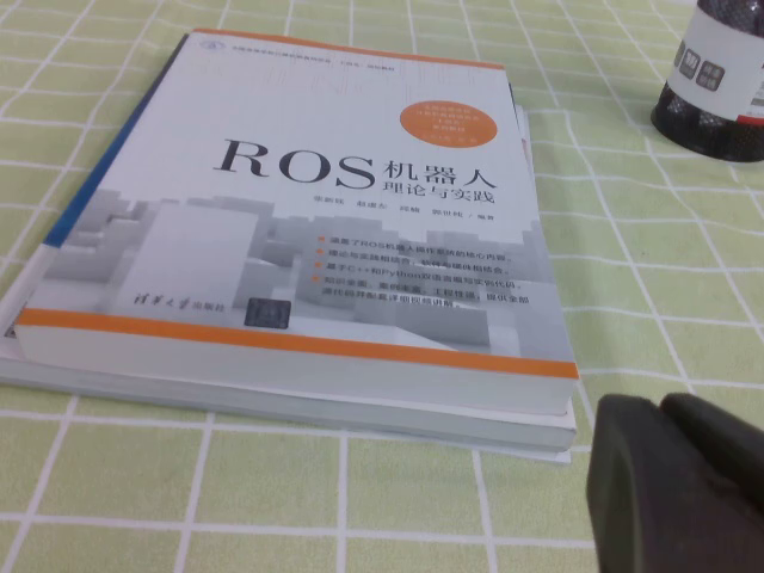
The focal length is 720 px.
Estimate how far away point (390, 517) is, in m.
0.24
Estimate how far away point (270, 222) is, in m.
0.30
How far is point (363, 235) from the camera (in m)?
0.30
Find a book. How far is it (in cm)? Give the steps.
Location: (347, 203)
Opposite edges: (73, 199), (551, 266)
Size in the image = √((551 - 73)² + (266 - 199)²) = 483 px
Real size ≈ 20.9 cm
Distance = focal length × real size / size in the image = 720 × 20.9 / 483 = 31.2 cm
